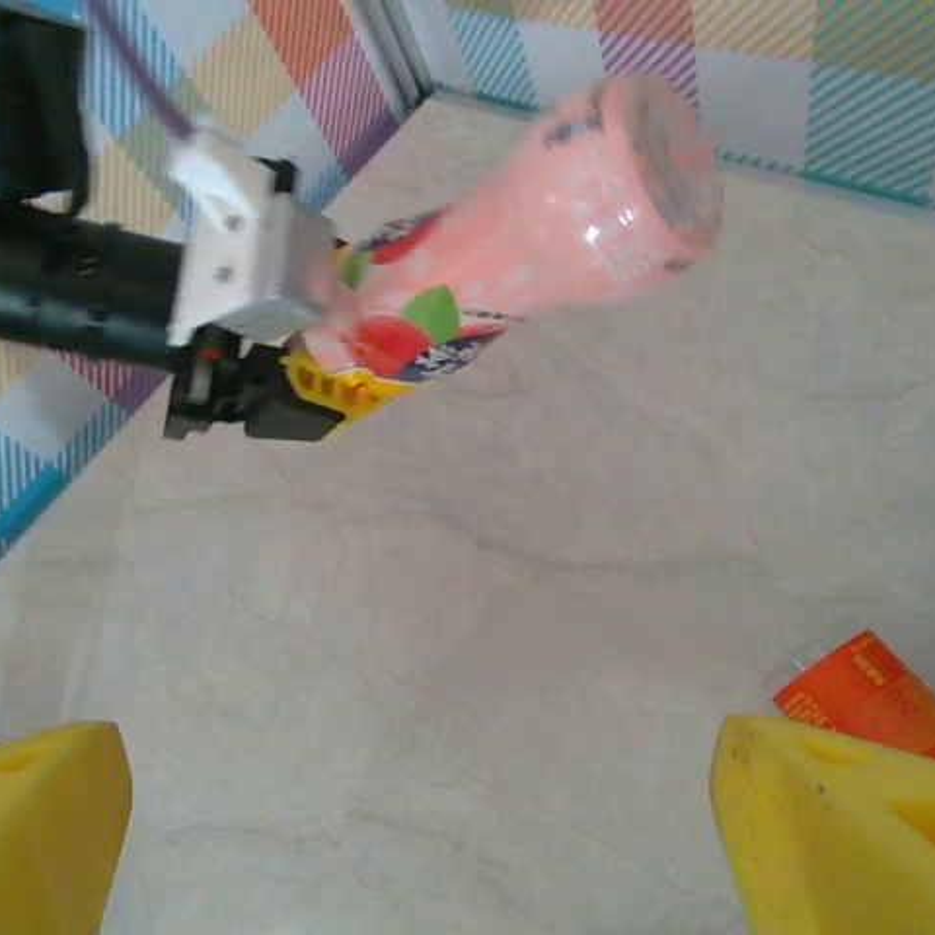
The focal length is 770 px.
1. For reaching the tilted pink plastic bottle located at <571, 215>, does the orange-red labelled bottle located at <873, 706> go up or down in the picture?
Up.
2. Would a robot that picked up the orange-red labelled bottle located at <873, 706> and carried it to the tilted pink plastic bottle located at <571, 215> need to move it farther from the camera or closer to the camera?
Closer.
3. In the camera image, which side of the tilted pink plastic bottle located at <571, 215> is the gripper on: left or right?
Left.
